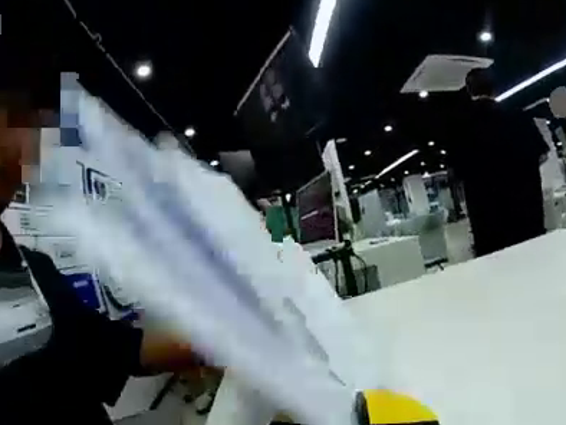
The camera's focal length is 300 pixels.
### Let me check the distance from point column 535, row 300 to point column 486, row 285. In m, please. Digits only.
0.17

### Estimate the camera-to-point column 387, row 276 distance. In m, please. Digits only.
2.08

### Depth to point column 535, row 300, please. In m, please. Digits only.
0.35

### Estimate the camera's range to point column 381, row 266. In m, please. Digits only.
2.09

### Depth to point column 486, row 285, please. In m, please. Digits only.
0.52

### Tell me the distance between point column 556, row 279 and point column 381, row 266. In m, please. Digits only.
1.73

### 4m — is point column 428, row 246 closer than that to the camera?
Yes.

